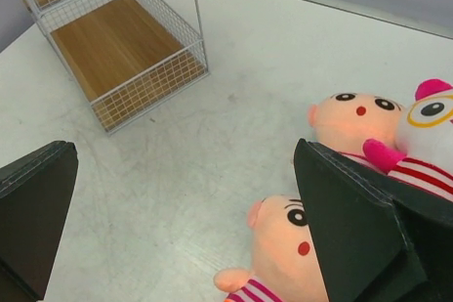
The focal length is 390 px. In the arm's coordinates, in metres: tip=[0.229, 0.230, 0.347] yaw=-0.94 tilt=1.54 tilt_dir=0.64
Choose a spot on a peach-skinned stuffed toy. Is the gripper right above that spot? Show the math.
Peach-skinned stuffed toy: at (277, 294)
Where the gripper would land: (241, 294)
Gap right in the picture ≈ 0.035 m
Gap up in the picture ≈ -0.003 m
Picture right, in the arm's axes = (cos(yaw), sin(yaw)) = (cos(-0.94), sin(-0.94)) = (0.590, -0.808)
Picture up, in the arm's axes = (-sin(yaw), cos(yaw)) = (0.808, 0.590)
Move = gap right × picture right + gap up × picture up = 0.035 × (0.590, -0.808) + (-0.003) × (0.808, 0.590) = (0.018, -0.030) m
Target = tip + move = (0.229, 0.230) + (0.018, -0.030) = (0.247, 0.200) m
Distance to move = √(0.018² + (-0.030)²) = 0.035 m
Lined up (within 0.02 m)? 0.035 ≥ 0.02, so no
